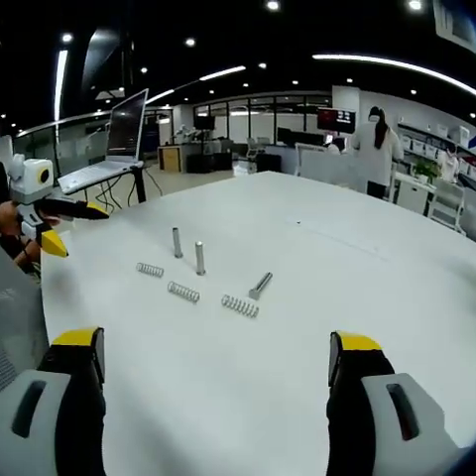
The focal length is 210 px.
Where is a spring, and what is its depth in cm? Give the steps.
Location: (240, 306)
Edge pixels: (222, 299), (257, 313)
Apparent size = √((257 − 222)² + (313 − 299)²) = 38 px
True size ≈ 5.3 cm
Depth = focal length × true size ÷ apparent size = 210 × 5.3 ÷ 38 = 29.3 cm
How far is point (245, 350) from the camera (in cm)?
21.9
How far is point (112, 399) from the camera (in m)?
0.16
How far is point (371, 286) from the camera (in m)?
0.29
